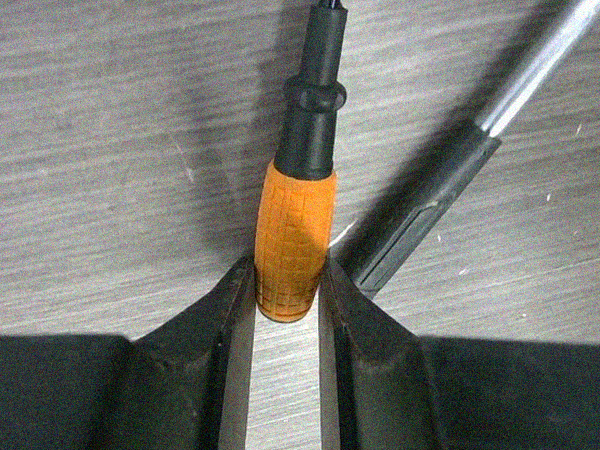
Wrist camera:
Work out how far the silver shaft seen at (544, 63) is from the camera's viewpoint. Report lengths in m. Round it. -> 0.11 m
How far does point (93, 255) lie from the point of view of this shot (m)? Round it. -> 0.13 m
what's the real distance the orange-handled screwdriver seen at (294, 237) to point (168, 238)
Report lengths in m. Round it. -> 0.04 m
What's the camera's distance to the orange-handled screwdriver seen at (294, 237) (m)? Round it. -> 0.12 m
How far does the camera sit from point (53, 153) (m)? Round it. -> 0.11 m
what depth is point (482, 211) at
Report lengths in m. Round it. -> 0.15 m
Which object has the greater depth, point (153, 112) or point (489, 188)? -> point (489, 188)
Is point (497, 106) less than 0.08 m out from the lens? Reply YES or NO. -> NO
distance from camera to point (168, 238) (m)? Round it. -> 0.13 m
